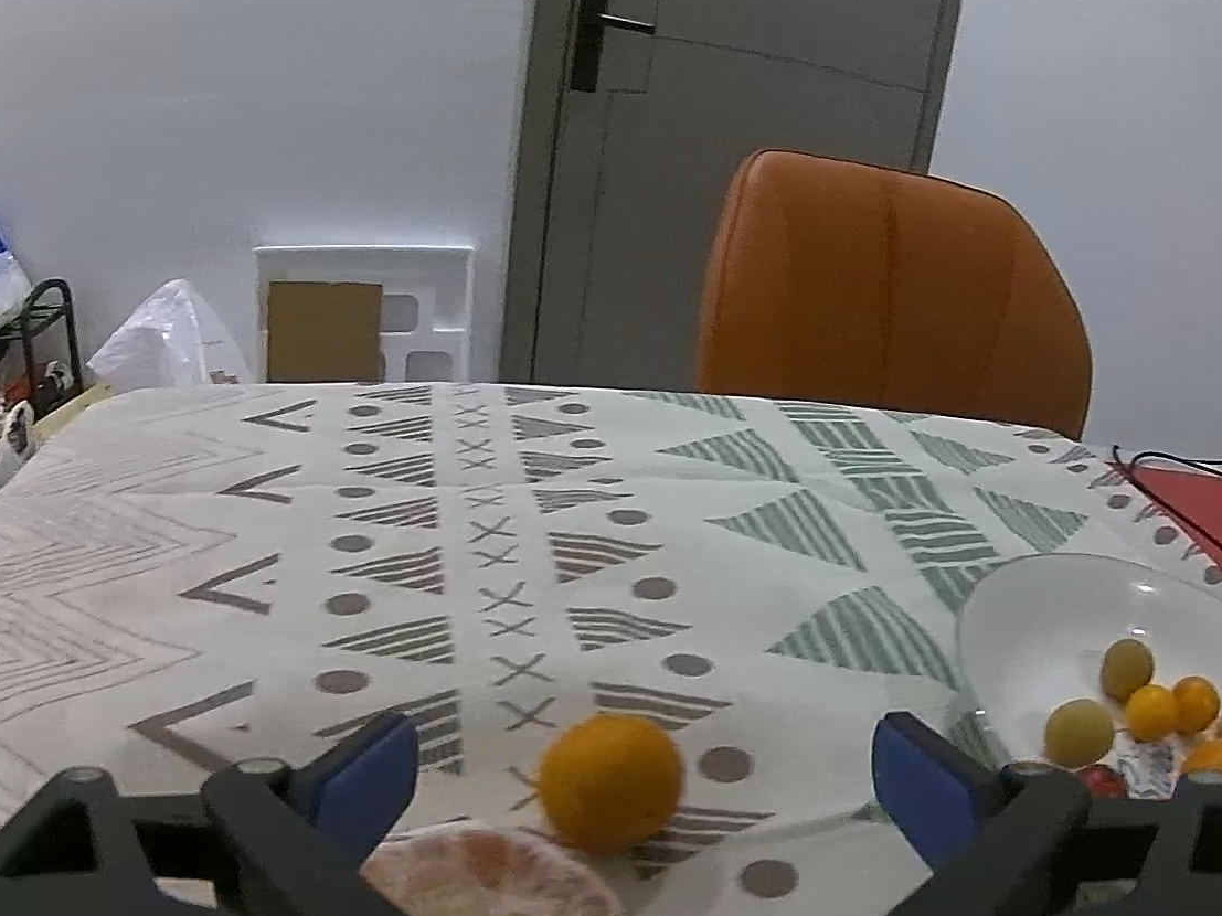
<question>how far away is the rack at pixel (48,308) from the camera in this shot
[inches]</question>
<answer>Around 56.3 inches</answer>
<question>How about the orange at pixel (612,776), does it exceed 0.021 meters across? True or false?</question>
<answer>True</answer>
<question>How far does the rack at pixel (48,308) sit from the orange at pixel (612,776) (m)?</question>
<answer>Around 1.892 meters</answer>
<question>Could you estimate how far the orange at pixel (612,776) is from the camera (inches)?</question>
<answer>Around 8.8 inches</answer>
